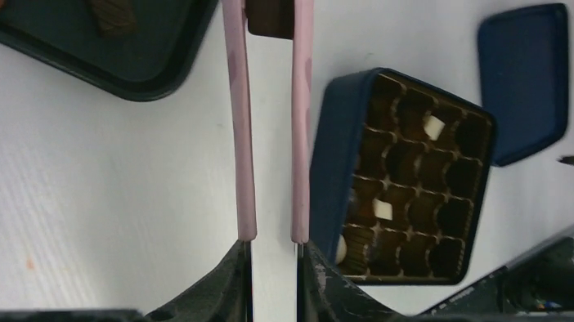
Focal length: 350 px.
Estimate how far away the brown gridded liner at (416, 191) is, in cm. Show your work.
True size ≈ 18.1 cm
Edges: (397, 282), (437, 92)
Apparent size = sqrt((437 - 397)^2 + (282 - 92)^2) = 194 px
Distance = focal length * true size / apparent size = 350 * 18.1 / 194 = 32.7 cm
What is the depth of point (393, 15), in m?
0.351
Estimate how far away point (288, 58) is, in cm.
30.4
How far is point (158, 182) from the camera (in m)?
0.269
